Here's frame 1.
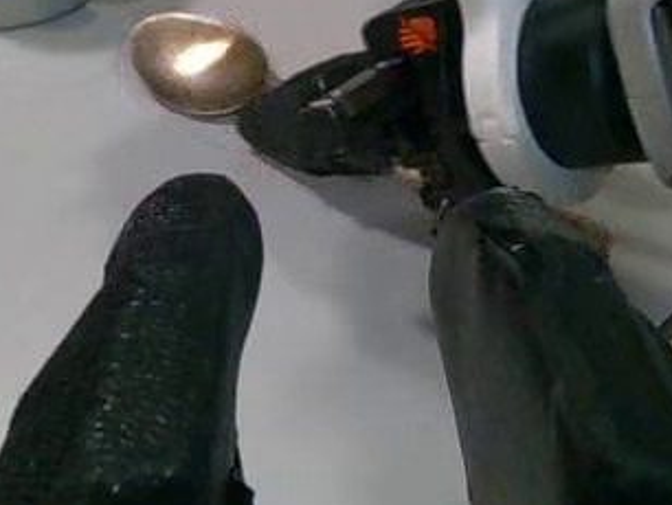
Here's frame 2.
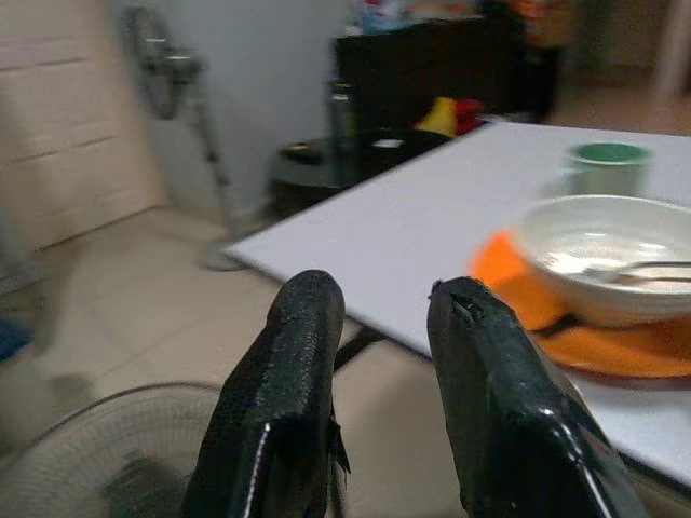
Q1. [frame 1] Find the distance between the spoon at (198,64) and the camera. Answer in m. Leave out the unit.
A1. 0.331

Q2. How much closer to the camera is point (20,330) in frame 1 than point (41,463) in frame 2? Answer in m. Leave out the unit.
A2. 0.322

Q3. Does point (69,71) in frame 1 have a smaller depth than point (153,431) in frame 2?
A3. Yes

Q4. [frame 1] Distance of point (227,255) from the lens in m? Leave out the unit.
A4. 0.079

